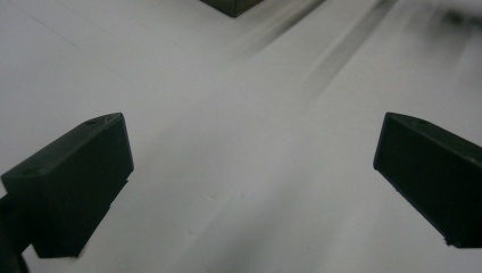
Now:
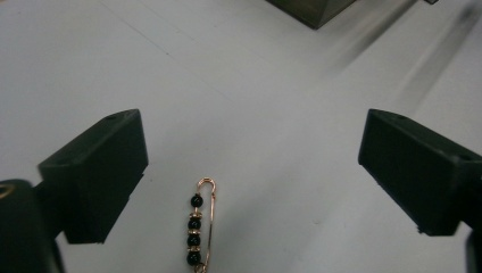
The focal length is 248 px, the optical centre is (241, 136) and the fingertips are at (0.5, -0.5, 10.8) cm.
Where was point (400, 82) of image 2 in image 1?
[314, 61]
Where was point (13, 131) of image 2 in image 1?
out of view
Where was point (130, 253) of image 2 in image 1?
out of view
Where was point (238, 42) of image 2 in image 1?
[152, 32]
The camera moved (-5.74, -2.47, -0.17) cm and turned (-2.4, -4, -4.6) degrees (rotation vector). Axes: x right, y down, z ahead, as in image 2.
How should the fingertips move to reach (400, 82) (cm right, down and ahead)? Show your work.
In image 1: (314, 61)
Lens distortion: small
With the camera's turn undone = (314, 61) rotated by (2.4, 4, 4.6) degrees = (341, 55)
Shift in x = 341 - 400 = -59 px
Pixels from centre = 341 - 241 = 100 px
Depth = (focal length * move right - pixels from centre * move ahead) / shift = (248 * (-5.74) - 100 * (-0.17)) / (-59) = (-1423.52 - (-17)) / (-59) = -1406.52 / (-59) = 23.8 cm
Right of the camera ~ 15.5 cm
Down from the camera ~ -5.3 cm
From the fingertips = (right, down, depth) - fingertips = (15.5, -5.3, 23.8) - (0.5, -0.5, 10.8) = (15.0, -4.8, 13.0) cm
Would closing now pinch that exact spot? no
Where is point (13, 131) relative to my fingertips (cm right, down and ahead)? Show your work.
In image 1: out of view, so can't triangulate
Depth by eye ~ 16.6 cm
Right of the camera ~ -15.5 cm
Down from the camera ~ -0.4 cm
From the fingertips = (right, down, depth) - fingertips = (-15.5, -0.4, 16.6) - (0.5, -0.5, 10.8) = (-16.0, 0.1, 5.8) cm
Would closing now pinch that exact spot? no
